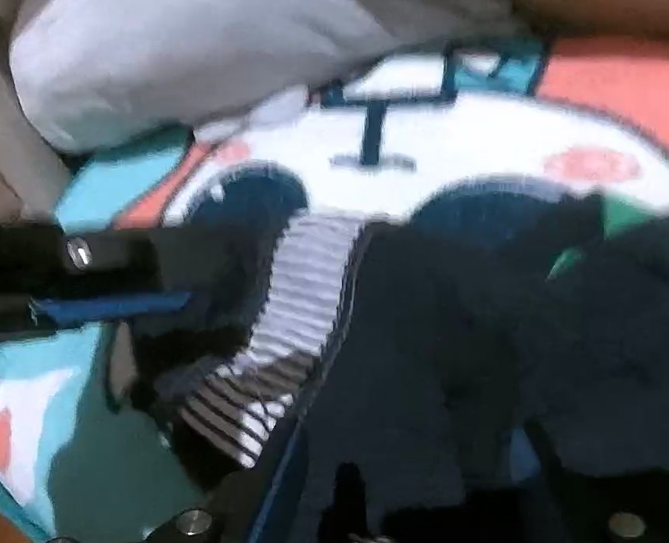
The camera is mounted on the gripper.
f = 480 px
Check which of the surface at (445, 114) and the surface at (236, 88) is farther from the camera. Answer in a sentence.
My answer is the surface at (236, 88).

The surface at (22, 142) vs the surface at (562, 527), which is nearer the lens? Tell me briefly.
Going with the surface at (562, 527).

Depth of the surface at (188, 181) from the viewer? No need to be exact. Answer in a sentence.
The depth is 34 centimeters.

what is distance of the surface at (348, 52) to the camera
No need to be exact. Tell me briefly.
31 centimeters or so.

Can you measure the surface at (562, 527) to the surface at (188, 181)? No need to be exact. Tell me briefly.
Around 33 centimeters.

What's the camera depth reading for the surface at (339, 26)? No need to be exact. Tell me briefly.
Roughly 29 centimeters from the viewpoint.

